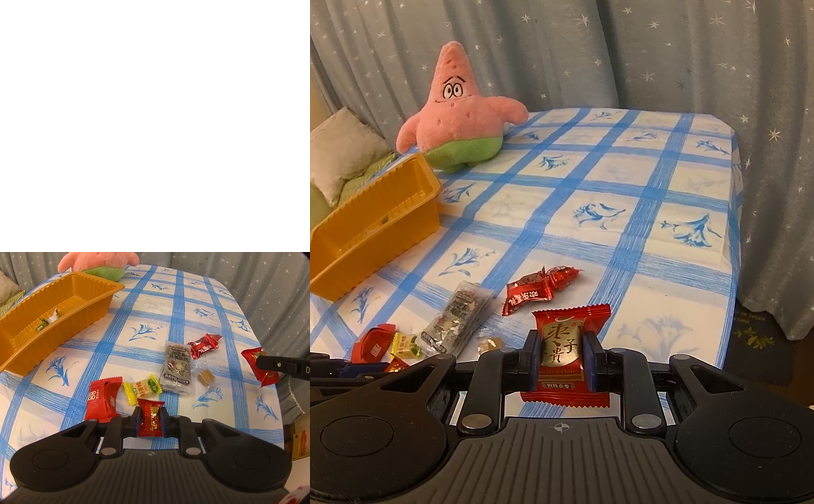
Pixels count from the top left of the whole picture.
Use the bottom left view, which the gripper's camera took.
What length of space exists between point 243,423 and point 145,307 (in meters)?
0.300

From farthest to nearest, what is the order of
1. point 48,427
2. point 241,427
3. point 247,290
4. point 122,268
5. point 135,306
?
point 247,290
point 122,268
point 135,306
point 241,427
point 48,427

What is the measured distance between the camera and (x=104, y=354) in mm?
224

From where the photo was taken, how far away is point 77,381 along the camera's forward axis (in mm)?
192

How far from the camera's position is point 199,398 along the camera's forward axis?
196 millimetres

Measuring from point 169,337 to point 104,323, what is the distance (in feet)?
0.429

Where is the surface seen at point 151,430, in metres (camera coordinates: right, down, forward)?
(0.001, 0.057, 0.139)

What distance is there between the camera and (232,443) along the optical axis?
0.060 metres

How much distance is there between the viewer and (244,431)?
169 millimetres

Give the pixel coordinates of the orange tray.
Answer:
(58,316)

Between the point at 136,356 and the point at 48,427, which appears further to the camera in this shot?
the point at 136,356

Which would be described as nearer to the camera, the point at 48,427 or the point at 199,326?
the point at 48,427

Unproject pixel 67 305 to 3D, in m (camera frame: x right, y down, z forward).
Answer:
(-0.216, -0.177, 0.293)

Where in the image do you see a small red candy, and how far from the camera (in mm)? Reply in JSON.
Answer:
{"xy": [151, 417], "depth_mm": 147}

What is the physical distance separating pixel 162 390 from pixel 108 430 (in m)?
0.120

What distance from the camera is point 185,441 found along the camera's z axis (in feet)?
0.226

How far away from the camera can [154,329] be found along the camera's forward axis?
266mm

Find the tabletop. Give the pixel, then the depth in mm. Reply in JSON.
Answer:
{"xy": [147, 316], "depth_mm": 287}

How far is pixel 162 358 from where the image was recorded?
230 mm

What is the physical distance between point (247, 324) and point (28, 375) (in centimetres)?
52.6
